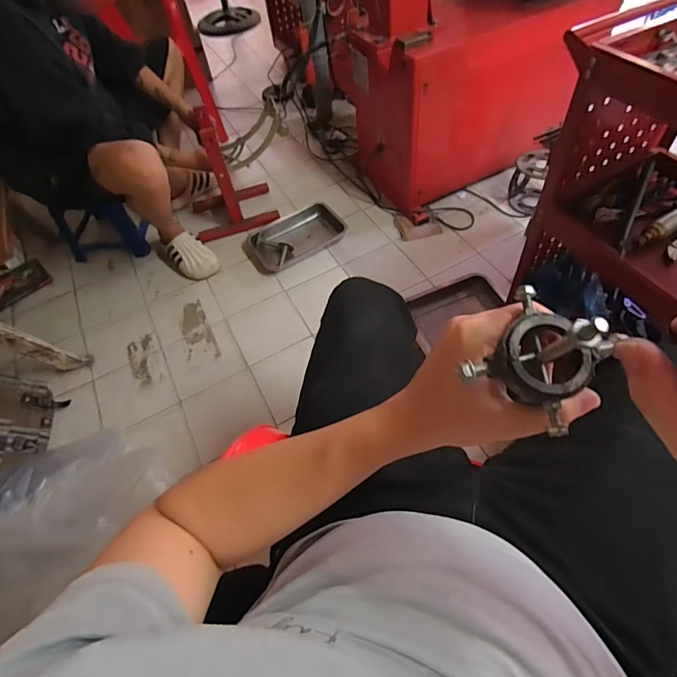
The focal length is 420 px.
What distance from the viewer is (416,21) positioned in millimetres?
1031

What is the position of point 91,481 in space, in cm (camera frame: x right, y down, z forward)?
(-44.7, 25.7, 79.7)

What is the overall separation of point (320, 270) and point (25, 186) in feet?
2.596

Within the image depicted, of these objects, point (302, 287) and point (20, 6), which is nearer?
point (20, 6)

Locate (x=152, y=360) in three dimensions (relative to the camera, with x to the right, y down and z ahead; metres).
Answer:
(-0.521, 0.058, 1.211)

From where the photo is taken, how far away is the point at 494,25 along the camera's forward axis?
3.987 feet

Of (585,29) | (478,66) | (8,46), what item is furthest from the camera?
(478,66)

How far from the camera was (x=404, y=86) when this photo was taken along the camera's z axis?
3.531 feet

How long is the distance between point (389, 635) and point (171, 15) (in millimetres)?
1785

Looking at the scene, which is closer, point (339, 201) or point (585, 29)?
point (585, 29)

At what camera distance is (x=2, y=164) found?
3.325 ft

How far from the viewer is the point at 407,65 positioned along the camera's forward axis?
1027mm

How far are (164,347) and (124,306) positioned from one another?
219 mm

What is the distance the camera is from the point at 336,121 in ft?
5.636

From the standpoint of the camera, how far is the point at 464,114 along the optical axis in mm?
1412

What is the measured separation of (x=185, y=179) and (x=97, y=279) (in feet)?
1.479

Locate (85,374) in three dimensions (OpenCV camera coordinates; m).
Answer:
(-0.687, 0.093, 1.180)

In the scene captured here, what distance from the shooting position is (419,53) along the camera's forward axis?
1.015m

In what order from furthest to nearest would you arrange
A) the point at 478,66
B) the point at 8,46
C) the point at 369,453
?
the point at 478,66
the point at 8,46
the point at 369,453

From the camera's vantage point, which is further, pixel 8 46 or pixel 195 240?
pixel 195 240

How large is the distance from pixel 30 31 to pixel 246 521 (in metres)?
1.082

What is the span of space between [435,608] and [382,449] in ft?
0.372

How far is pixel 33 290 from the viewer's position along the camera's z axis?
1350 millimetres
